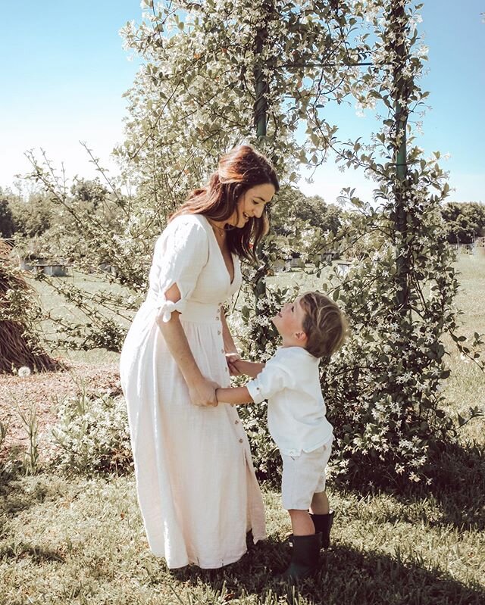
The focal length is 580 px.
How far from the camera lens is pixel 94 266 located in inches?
197

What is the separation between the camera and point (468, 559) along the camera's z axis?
2861 millimetres

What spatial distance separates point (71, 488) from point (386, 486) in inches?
83.2

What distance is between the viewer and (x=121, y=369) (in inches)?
109

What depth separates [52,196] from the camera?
15.6ft

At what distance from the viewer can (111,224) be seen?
5.49 metres

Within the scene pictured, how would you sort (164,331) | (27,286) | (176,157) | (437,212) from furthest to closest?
(27,286), (176,157), (437,212), (164,331)

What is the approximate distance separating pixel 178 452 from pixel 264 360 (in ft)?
4.21

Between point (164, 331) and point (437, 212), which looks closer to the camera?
point (164, 331)

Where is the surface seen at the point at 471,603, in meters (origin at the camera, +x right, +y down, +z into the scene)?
(1.00, 1.32, 2.54)

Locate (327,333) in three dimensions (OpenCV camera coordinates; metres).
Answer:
(0.39, 0.14, 2.63)

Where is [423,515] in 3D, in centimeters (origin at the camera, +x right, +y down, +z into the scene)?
(104, 122, 333)

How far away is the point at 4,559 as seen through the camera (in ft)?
9.96

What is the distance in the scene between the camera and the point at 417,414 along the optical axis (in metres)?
3.86

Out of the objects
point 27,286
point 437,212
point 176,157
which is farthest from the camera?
point 27,286

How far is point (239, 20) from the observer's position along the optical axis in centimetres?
377

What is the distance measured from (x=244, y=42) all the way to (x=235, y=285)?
1909mm

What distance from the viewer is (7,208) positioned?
53750 mm

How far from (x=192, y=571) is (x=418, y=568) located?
109cm

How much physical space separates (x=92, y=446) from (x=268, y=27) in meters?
3.19

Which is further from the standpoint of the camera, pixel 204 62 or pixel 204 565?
pixel 204 62

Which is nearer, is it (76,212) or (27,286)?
(76,212)

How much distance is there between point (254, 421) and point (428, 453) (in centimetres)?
113
